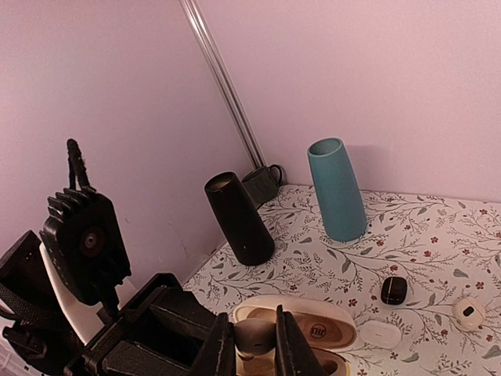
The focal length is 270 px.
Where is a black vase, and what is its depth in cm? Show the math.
Pixel: (251, 242)
Edges: (214, 176), (262, 262)
Size in the image = √((262 - 214)² + (262 - 176)²) = 98 px
Actual size ≈ 22.4 cm
Distance from the camera = focal length × actual size / size in the image = 270 × 22.4 / 98 = 61.7 cm
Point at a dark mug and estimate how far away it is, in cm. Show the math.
Pixel: (261, 186)
Edges: (258, 168), (273, 198)
Size in the image = √((273 - 258)² + (198 - 168)²) = 34 px
Actual size ≈ 10.1 cm
Distance from the camera = focal length × actual size / size in the image = 270 × 10.1 / 34 = 80.2 cm
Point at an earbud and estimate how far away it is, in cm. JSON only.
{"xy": [254, 333], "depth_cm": 7.7}
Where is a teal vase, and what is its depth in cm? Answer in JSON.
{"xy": [334, 180], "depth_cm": 47.7}
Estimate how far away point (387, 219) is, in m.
0.548
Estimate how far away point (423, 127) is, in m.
0.473
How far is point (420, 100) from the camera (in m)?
0.446
